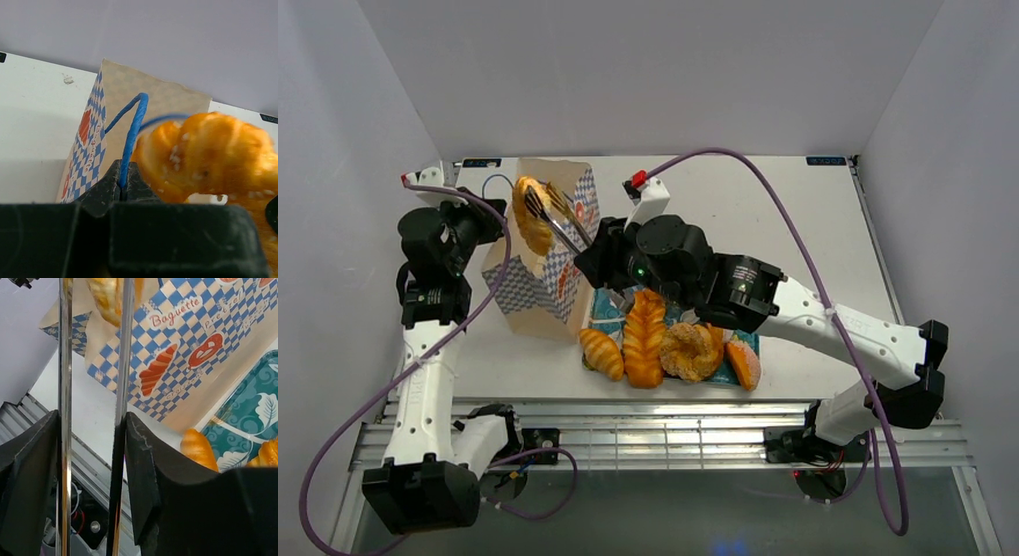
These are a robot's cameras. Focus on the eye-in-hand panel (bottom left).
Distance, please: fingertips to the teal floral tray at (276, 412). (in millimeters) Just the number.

376

